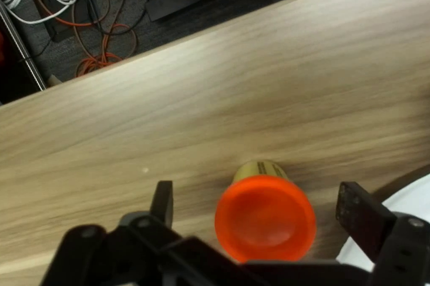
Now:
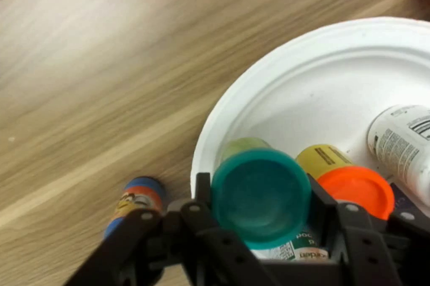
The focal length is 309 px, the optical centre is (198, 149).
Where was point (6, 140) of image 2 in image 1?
[138, 170]
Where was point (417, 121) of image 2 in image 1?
out of view
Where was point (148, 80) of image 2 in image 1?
[313, 148]
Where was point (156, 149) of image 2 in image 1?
hidden
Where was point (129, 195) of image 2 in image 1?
hidden
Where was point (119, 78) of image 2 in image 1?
[283, 139]
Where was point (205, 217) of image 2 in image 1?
on the gripper
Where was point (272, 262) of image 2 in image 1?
on the gripper
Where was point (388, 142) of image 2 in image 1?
out of view
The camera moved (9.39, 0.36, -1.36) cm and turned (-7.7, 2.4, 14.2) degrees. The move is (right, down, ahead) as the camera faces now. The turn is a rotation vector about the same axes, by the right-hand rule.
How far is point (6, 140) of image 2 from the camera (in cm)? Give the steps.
Same point in image 1: (138, 170)
Lens distortion: small
Without the rotation = (138, 170) rotated by (7.7, -2.4, -14.2) degrees = (127, 145)
Shift in x = 127 - 6 = 121 px
Pixels from centre = 127 - 198 = -71 px
Depth = (focal length * move right - pixels from centre * move ahead) / shift = (309 * 9.39 - (-71) * (-1.36)) / 121 = (2901.51 - 96.56) / 121 = 2804.95 / 121 = 23.2 cm
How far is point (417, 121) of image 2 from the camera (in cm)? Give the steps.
Same point in image 1: out of view, so can't triangulate
Depth by eye ≈ 18.3 cm
